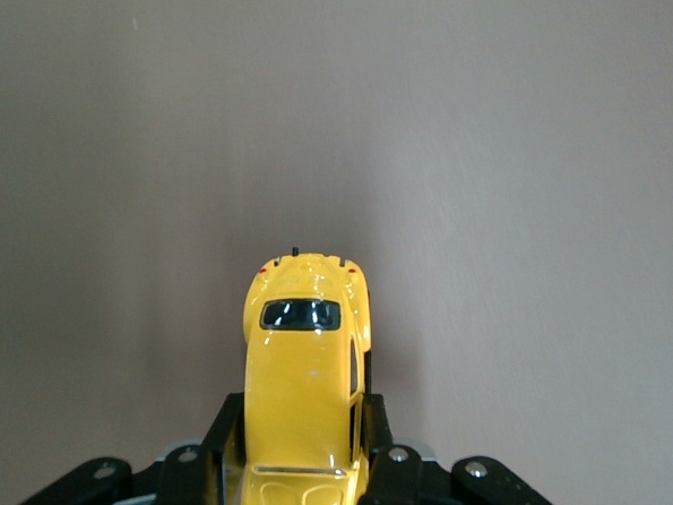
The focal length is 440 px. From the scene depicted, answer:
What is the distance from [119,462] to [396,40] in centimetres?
19.0

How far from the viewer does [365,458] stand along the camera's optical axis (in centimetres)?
13.2

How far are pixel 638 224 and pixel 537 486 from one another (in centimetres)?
12.2

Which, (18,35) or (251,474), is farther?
(18,35)

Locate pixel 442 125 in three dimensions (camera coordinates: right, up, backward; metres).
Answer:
(0.047, 0.056, -0.194)

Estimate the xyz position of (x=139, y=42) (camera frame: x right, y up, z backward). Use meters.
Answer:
(-0.091, 0.097, -0.201)

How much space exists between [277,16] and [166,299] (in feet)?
0.454

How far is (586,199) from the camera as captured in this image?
19.1 cm

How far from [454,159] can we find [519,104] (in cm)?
3.7

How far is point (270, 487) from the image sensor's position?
135 mm

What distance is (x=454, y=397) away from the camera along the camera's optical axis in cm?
19.3

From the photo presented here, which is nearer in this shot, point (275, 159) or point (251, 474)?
point (251, 474)

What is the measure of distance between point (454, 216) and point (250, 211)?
91 mm

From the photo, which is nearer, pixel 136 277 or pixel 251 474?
pixel 251 474

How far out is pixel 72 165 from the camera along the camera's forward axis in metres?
0.202

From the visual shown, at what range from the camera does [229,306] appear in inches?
7.78

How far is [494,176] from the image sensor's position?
193mm

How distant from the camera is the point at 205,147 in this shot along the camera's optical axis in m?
0.199

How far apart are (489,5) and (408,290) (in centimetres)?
13.1

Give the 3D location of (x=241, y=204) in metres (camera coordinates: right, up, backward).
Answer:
(-0.043, 0.022, -0.198)

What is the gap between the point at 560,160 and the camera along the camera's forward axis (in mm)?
191
